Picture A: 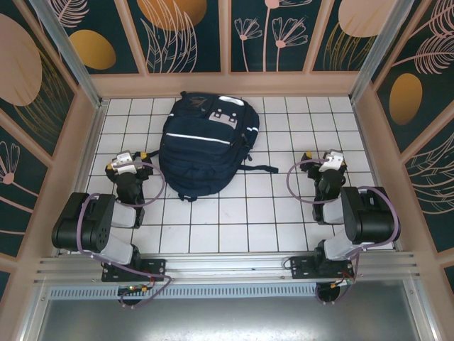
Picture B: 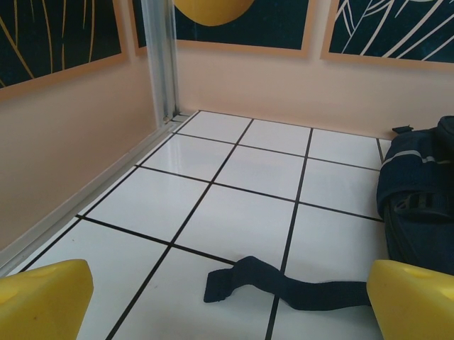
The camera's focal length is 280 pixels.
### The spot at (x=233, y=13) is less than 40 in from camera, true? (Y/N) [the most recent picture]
Y.

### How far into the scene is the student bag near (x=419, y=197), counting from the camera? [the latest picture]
Looking through the camera, the student bag near (x=419, y=197) is about 8.9 in away.

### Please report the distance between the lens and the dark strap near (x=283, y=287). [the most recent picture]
The dark strap near (x=283, y=287) is at a depth of 8.5 in.

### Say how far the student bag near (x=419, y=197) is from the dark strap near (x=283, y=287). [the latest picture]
Going straight from the student bag near (x=419, y=197) to the dark strap near (x=283, y=287) covers 5.2 in.

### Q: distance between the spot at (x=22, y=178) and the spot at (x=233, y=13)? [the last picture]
From the spot at (x=22, y=178) to the spot at (x=233, y=13) it is 14.7 in.

